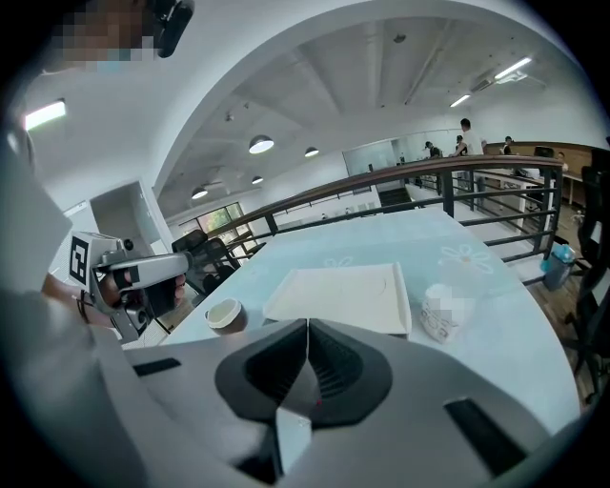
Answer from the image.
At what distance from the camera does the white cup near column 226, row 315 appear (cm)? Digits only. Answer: 29.9
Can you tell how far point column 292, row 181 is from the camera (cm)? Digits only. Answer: 603.3
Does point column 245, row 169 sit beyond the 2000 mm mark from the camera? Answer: yep
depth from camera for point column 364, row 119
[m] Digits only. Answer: 4.102
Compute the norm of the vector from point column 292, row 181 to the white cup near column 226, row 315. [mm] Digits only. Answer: 6518
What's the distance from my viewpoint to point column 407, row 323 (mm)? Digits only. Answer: 148
